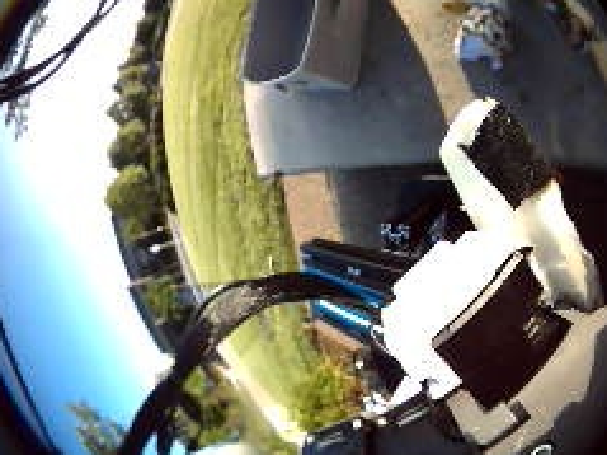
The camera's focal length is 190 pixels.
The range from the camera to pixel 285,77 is 11.9 inches.
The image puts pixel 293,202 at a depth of 61.4 inches.
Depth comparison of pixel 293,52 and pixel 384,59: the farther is pixel 293,52.
